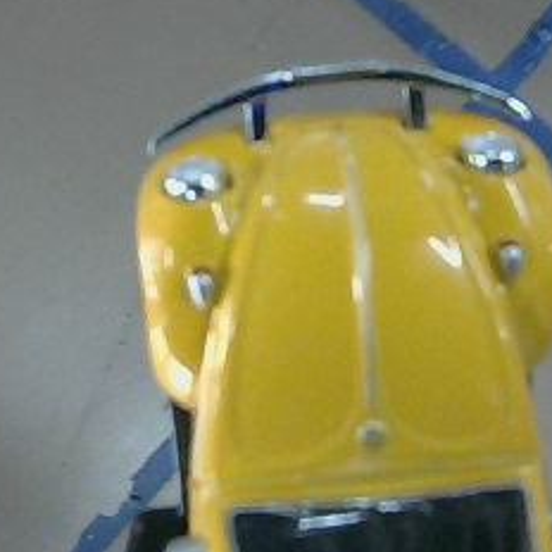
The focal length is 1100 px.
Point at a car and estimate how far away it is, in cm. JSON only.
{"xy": [353, 270], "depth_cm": 11.7}
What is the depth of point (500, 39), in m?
0.347
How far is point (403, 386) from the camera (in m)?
0.114
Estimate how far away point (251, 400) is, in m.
0.114
